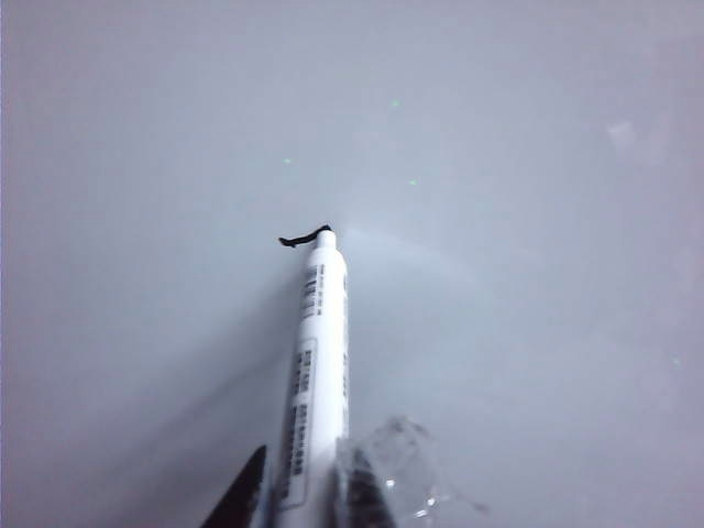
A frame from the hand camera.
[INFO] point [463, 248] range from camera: 16.4 centimeters.
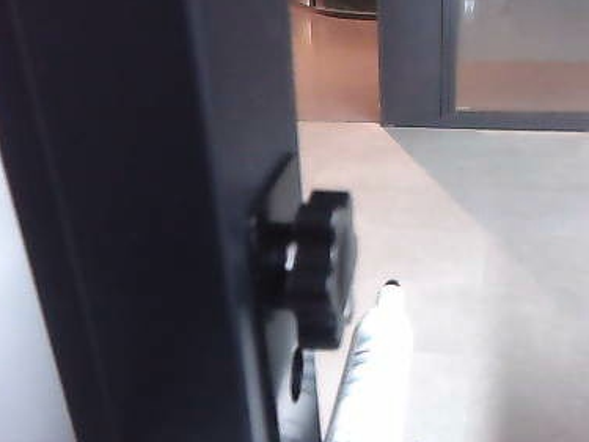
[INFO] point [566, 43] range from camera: 257.1 centimeters.
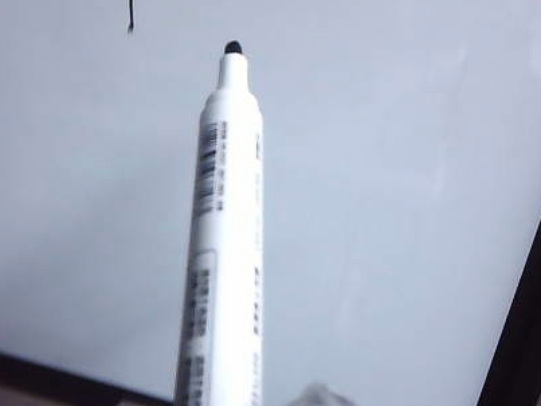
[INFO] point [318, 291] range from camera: 49.4 centimeters.
